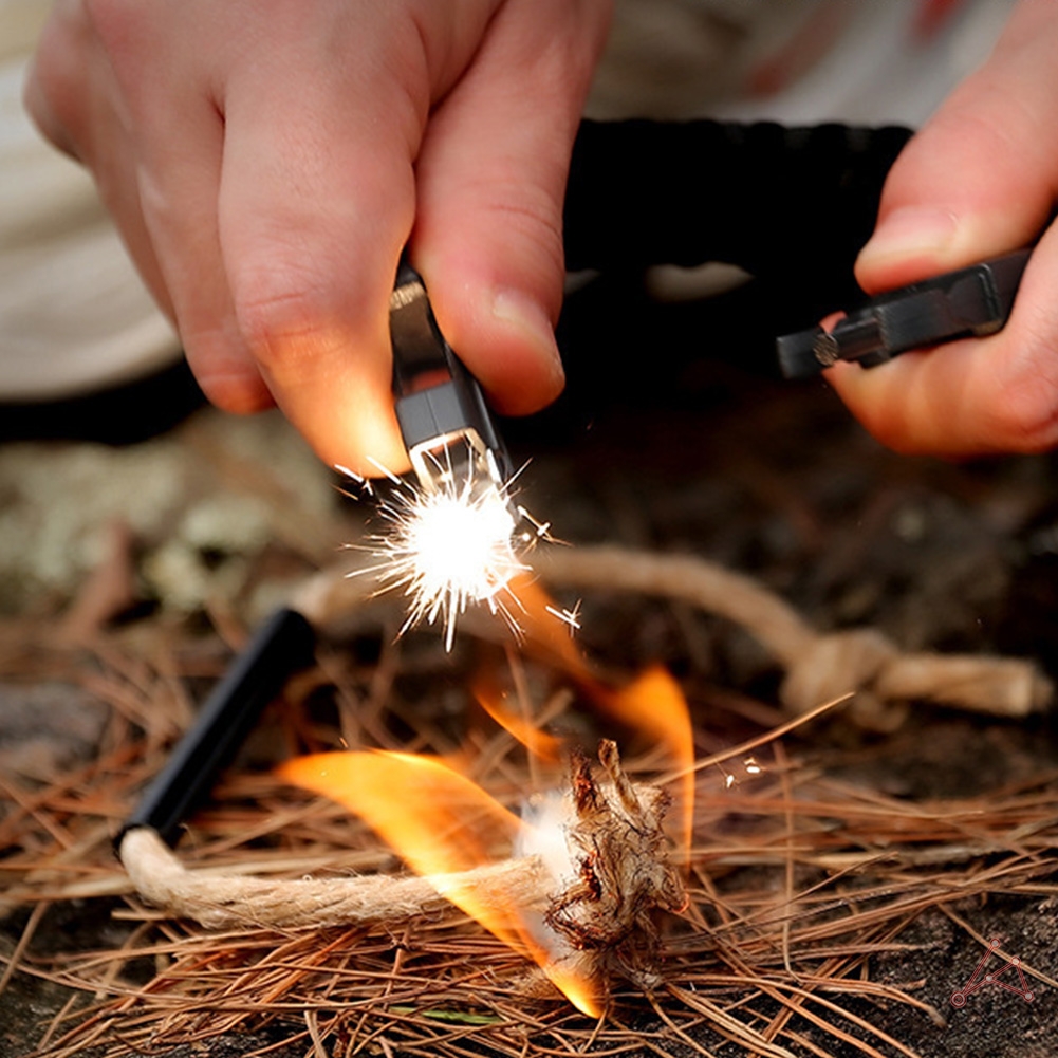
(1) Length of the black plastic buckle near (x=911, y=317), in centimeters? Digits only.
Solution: 4.2
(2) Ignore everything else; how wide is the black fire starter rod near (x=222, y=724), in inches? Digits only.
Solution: 0.4
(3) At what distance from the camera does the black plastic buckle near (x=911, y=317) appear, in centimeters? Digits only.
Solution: 26.0
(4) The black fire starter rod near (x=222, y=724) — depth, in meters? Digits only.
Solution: 0.289
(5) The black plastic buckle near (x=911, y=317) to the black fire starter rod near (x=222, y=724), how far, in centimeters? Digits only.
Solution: 13.5
